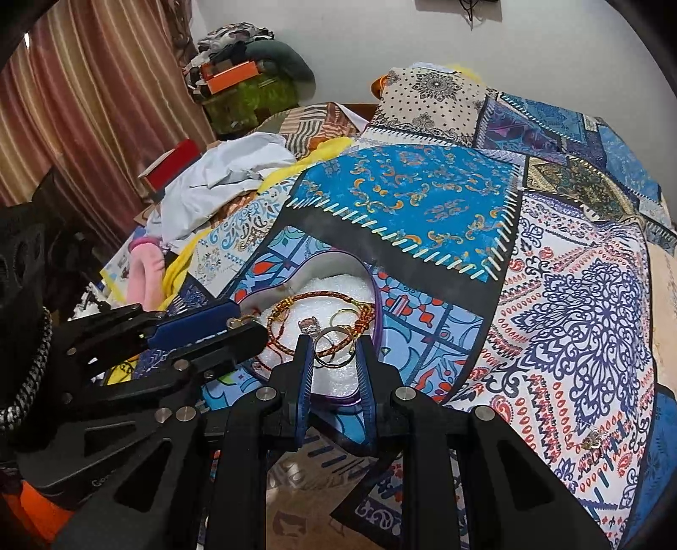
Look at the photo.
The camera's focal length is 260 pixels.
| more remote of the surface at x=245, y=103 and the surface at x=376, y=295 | surface at x=245, y=103 |
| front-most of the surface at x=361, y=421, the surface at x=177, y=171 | surface at x=361, y=421 |
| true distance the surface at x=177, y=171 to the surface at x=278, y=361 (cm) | 108 |
